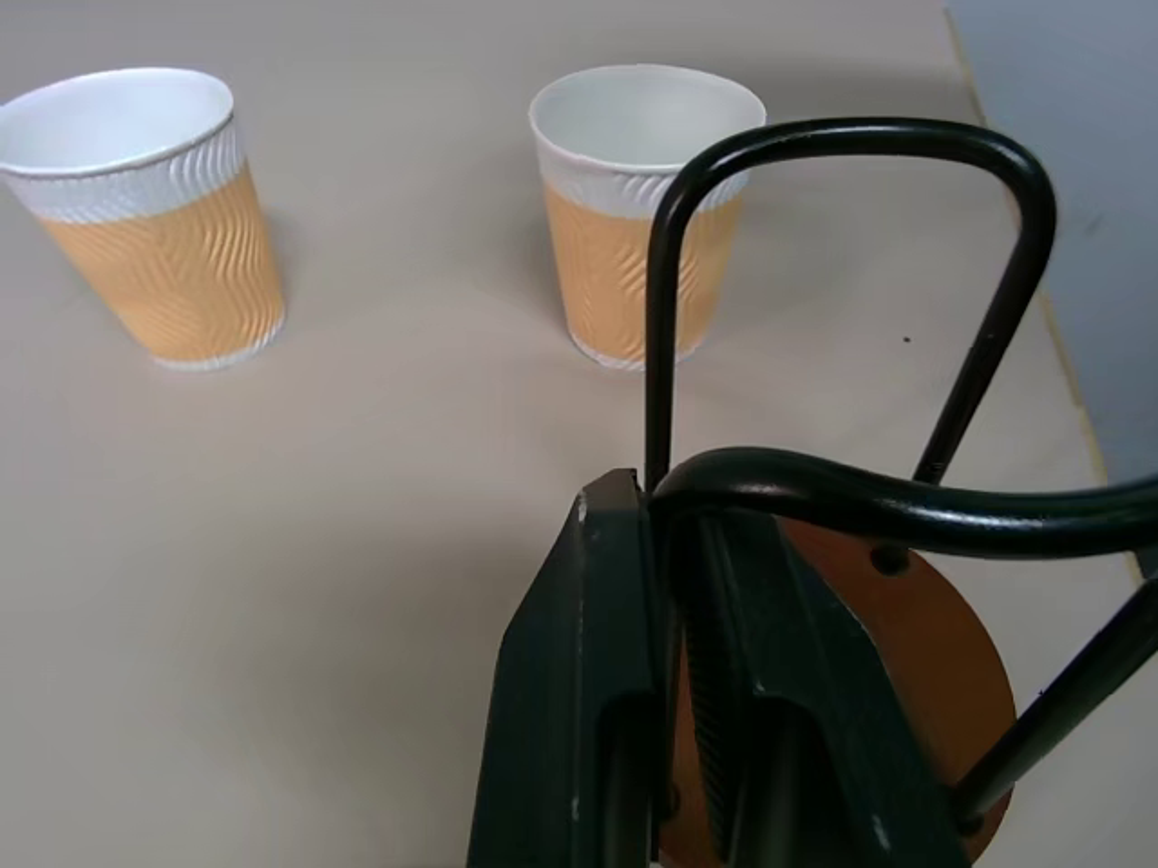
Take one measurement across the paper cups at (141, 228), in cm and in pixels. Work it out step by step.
True size ≈ 10.2 cm
Edge pixels: (98, 72), (179, 363)
Size in the image = sqrt((179 - 98)^2 + (363 - 72)^2) = 302 px
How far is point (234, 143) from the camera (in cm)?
23.0
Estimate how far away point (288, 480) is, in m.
0.23
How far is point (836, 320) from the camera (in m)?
0.28
